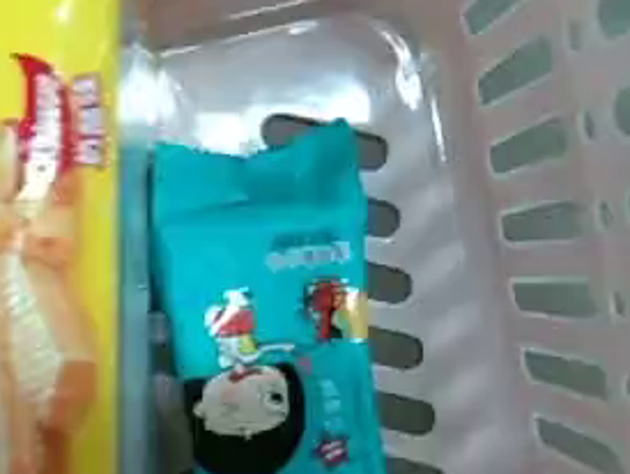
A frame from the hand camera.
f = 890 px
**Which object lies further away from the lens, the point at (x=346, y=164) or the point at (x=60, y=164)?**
The point at (x=346, y=164).

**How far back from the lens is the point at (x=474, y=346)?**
About 247 millimeters.

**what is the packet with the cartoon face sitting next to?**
a yellow package

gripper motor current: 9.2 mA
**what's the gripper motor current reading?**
the gripper motor current is 9.2 mA.

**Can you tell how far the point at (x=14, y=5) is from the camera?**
About 148 millimeters.

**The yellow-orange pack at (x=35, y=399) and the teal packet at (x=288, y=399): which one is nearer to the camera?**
The yellow-orange pack.

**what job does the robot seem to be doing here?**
picking or placing packaged items

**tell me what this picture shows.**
a teal packet with a black-haired cartoon face lies in a pale plastic basket with slotted sides, beside a yellow package.

